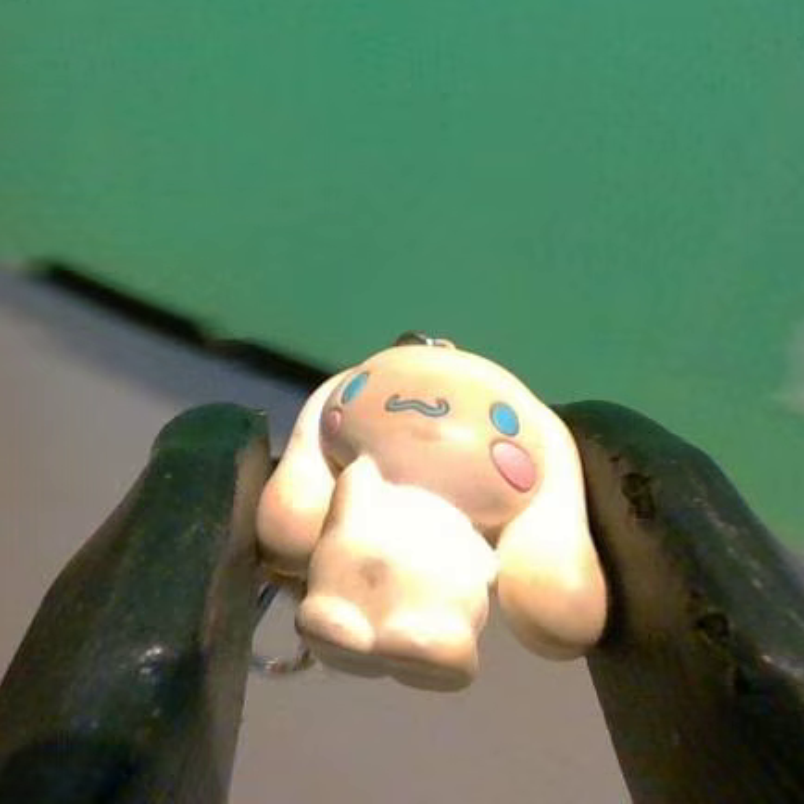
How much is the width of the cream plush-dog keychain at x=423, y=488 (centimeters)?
3.7 cm

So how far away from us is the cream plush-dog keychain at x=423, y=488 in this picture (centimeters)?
7.8 cm

